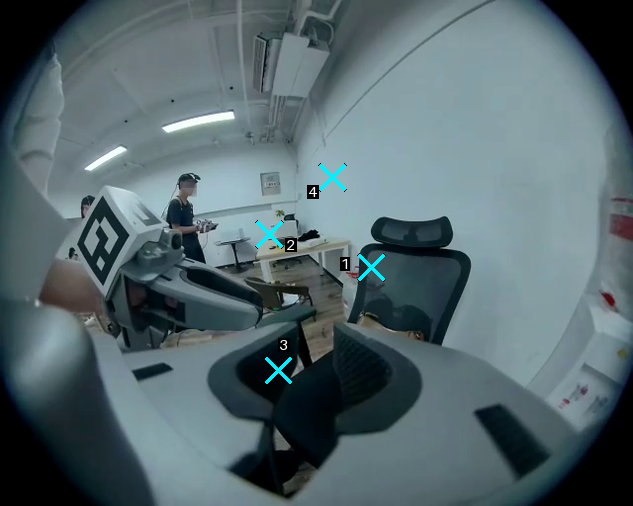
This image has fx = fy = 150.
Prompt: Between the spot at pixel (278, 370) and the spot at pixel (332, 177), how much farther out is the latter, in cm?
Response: 170

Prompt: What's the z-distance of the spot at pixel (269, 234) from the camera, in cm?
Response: 353

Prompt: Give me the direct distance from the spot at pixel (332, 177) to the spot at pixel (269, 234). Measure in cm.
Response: 228

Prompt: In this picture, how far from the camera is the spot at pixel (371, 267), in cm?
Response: 76

